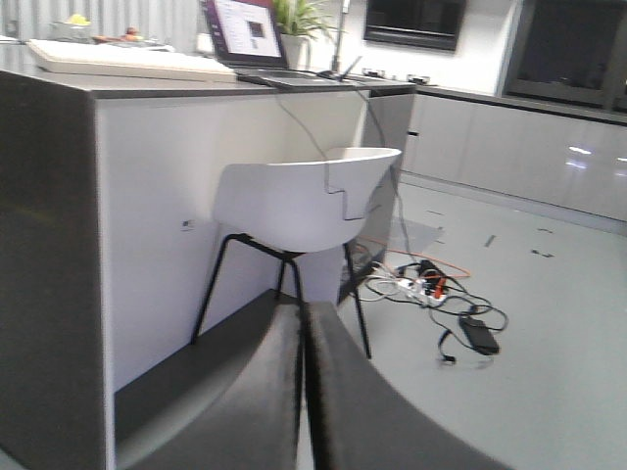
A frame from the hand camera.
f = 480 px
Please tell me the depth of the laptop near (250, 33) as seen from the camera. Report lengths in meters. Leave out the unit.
1.41
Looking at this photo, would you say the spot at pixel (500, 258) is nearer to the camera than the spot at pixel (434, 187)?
Yes
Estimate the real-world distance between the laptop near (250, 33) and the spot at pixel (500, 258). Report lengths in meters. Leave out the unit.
2.06
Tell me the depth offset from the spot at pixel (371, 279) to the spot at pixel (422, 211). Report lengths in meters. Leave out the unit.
1.13
